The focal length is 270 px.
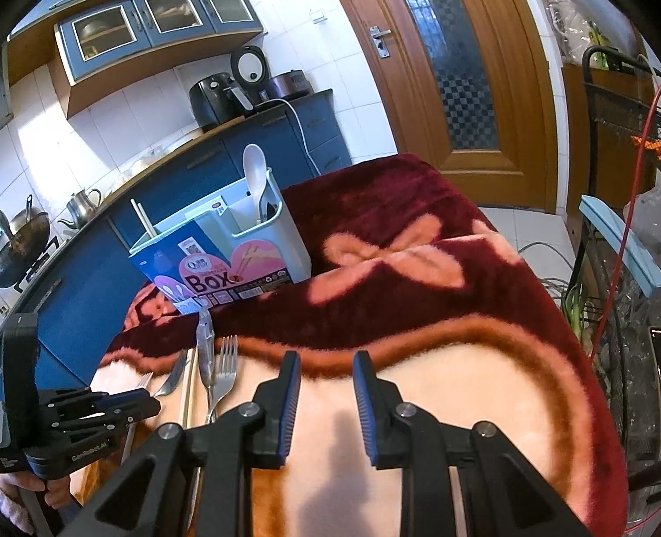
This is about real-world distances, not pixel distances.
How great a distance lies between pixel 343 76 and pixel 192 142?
0.910 m

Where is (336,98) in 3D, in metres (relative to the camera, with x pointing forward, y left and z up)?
(1.272, -0.036, 0.938)

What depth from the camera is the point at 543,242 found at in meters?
0.940

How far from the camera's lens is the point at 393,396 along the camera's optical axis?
8.5 centimetres

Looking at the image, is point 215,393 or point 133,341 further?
point 133,341

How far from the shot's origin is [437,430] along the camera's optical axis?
0.210 feet

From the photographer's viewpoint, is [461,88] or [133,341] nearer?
[133,341]

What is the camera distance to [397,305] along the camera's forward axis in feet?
0.665

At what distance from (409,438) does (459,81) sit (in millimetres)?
1374

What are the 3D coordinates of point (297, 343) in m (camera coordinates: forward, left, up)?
(0.209, 0.026, -0.060)

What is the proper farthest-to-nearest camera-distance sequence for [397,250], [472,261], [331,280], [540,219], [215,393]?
[540,219]
[397,250]
[331,280]
[472,261]
[215,393]

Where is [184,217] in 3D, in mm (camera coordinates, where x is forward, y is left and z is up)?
(294, 177, 66)

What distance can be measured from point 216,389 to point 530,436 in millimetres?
223

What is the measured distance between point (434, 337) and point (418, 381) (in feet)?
0.110

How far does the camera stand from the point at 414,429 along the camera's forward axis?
2.57 inches

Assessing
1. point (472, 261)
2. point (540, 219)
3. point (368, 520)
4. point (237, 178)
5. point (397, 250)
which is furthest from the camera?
point (540, 219)

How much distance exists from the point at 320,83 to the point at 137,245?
4.601ft

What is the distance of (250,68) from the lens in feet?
3.806

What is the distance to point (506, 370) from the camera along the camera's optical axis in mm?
130

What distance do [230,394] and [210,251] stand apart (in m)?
0.132

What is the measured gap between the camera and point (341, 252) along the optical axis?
314mm

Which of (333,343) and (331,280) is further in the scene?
(331,280)

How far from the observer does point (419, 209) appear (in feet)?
1.000
